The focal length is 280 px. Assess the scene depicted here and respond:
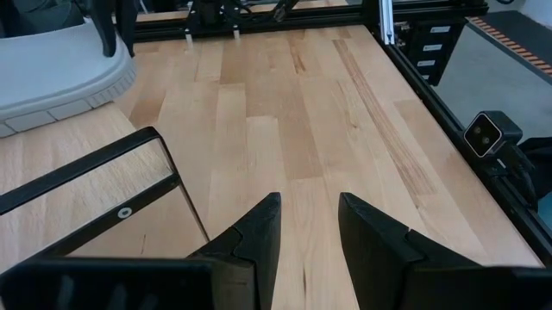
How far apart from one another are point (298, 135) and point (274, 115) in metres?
0.06

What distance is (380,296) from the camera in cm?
7.0

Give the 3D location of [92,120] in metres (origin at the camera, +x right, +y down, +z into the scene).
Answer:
(-0.141, -0.029, 0.210)

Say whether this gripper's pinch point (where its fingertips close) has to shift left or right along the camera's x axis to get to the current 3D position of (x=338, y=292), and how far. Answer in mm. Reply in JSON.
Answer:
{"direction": "right", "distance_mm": 45}

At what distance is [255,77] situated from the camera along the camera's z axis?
0.52 m

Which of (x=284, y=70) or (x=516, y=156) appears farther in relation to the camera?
(x=284, y=70)

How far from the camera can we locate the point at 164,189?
0.17 metres

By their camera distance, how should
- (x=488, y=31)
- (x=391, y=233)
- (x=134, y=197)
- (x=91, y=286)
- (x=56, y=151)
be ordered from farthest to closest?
(x=488, y=31)
(x=56, y=151)
(x=134, y=197)
(x=391, y=233)
(x=91, y=286)

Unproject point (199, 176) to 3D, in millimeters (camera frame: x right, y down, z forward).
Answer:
(-102, 22, 360)

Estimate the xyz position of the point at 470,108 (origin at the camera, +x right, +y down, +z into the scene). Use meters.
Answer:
(1.180, -0.312, 1.702)

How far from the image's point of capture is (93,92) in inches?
8.20

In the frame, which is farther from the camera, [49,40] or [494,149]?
[494,149]

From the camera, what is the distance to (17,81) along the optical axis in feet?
0.67

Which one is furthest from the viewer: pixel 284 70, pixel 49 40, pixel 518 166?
pixel 284 70

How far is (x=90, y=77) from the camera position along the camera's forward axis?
0.21 meters

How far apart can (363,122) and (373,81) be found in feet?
0.39

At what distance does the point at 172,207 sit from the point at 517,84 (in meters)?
2.38

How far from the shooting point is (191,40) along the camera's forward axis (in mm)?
631

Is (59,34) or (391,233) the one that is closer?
(391,233)

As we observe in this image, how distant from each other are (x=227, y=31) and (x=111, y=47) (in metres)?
0.46

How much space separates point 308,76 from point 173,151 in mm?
275

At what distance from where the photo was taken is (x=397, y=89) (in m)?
0.48

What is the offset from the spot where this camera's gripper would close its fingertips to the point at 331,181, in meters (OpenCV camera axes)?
(0.055, 0.009, 0.238)

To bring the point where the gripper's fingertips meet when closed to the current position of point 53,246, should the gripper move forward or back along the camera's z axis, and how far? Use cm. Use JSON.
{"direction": "forward", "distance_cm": 3.0}

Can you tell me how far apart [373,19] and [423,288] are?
27.38 inches

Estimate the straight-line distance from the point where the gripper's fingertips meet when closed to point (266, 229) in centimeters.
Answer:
3.5

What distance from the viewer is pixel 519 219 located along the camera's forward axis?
0.986ft
